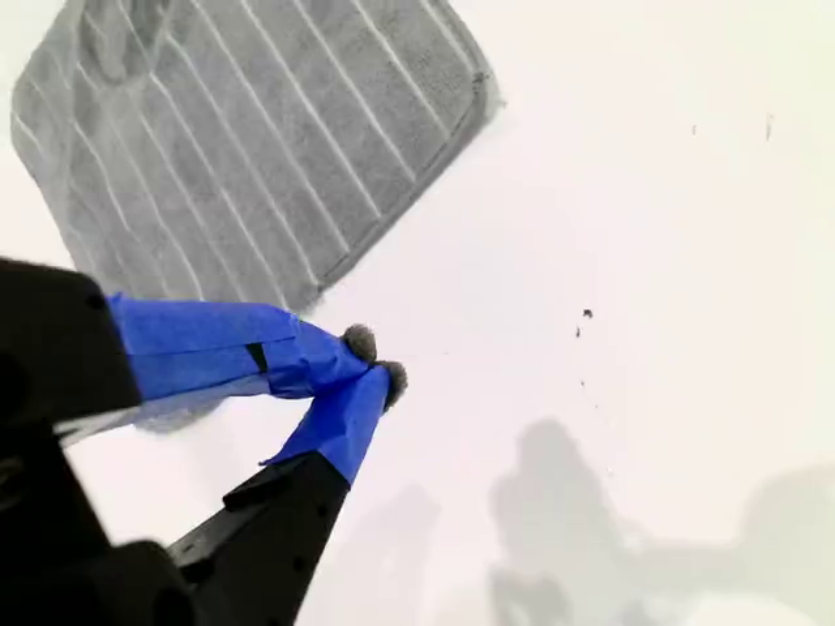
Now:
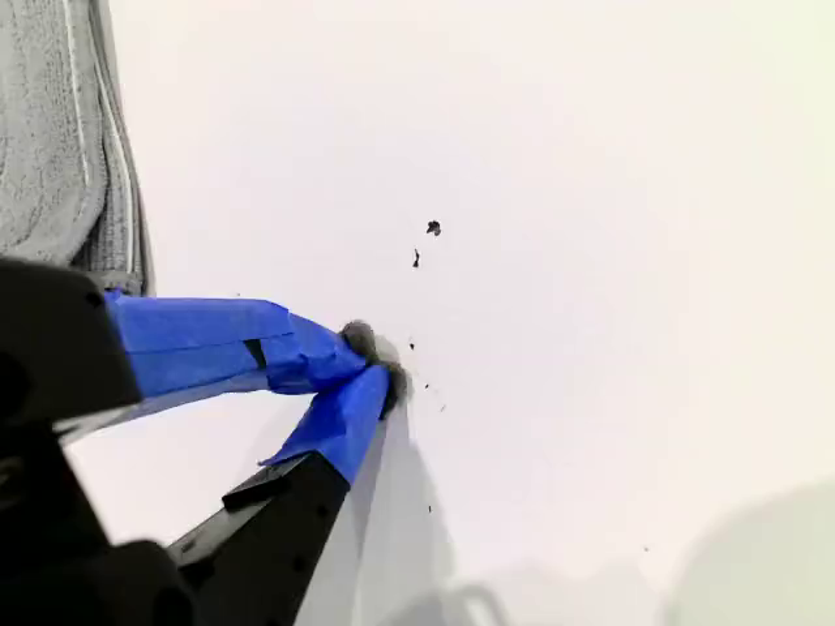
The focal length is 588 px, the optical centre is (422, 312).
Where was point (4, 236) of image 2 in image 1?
hidden
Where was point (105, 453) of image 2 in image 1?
[390, 489]
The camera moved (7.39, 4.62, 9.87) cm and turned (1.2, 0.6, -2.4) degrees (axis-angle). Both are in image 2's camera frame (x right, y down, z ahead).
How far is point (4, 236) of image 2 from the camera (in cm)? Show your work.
Match in image 1: hidden, so can't triangulate
Depth by eye ≈ 20.9 cm
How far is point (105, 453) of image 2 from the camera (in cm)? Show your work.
Match in image 1: (390, 489)
Lens distortion: small
With the camera's turn undone = (390, 489) rotated by (-1.2, -0.6, 2.4) degrees = (376, 501)
Parallax in x = 376 - 105 = 271 px
Pixels from centre = 376 - 422 = -46 px
Depth = (focal length · move right - pixels from centre · move ahead) / parallax = (588 · 7.39 - (-46) · 9.87) / 271 = (4345.32 - (-454.02)) / 271 = 4799.34 / 271 = 17.7 cm
